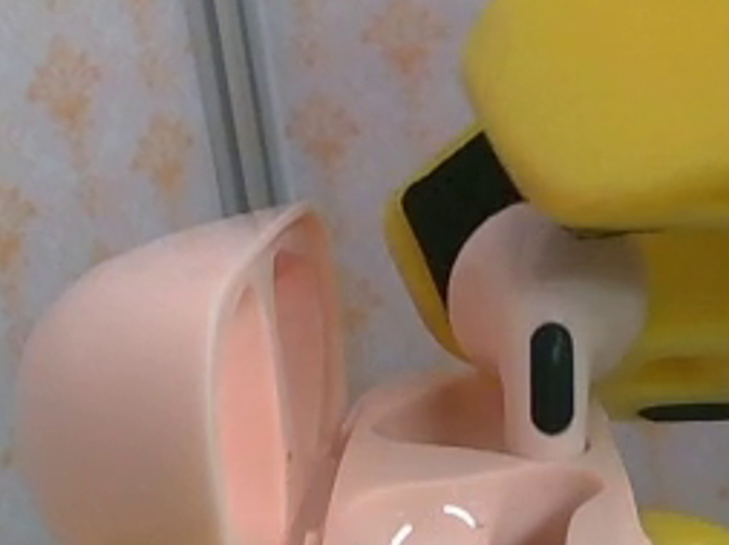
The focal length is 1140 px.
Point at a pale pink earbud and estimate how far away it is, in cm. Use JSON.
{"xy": [546, 304], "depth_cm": 7.9}
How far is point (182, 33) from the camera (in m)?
0.746
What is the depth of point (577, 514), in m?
0.068
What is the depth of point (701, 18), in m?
0.067
